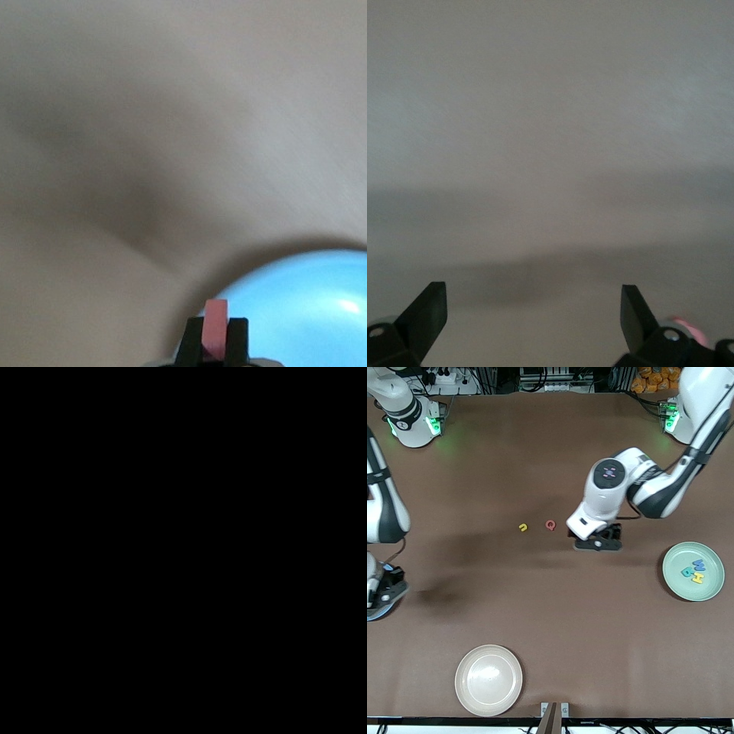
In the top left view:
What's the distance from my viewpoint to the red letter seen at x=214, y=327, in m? 0.144 m
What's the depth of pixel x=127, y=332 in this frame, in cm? 26.0 cm
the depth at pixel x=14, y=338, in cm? 26.5 cm
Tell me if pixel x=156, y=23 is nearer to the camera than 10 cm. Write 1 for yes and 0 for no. 0
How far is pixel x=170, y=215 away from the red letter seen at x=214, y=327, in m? 0.111 m
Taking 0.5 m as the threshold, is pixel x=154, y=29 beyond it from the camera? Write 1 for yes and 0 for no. 0
